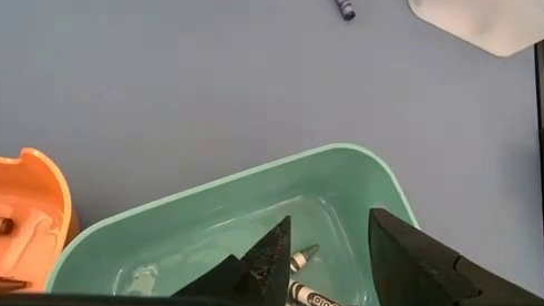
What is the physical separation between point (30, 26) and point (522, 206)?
0.36 metres

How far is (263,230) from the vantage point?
206 millimetres

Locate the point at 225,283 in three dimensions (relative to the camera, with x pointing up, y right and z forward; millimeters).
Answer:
(-23, -8, 62)

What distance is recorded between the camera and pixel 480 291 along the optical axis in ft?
0.19

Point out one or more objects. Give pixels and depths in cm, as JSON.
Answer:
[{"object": "teal tray", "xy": [208, 199], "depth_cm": 16.0}]

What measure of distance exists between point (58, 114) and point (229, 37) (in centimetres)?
11.7

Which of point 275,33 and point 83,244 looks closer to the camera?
point 83,244

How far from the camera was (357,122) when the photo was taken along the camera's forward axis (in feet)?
0.83

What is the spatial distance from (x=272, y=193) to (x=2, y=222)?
0.13 metres

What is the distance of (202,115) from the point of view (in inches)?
8.90

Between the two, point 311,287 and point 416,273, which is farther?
point 311,287

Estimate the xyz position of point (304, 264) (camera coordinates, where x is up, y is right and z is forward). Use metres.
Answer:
(-0.062, 0.018, 0.198)

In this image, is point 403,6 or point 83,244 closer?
point 83,244

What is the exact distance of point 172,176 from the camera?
20.9cm

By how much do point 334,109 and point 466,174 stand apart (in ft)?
0.38

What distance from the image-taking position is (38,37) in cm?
21.7

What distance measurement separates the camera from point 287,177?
0.18 metres

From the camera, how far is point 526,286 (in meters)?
0.25
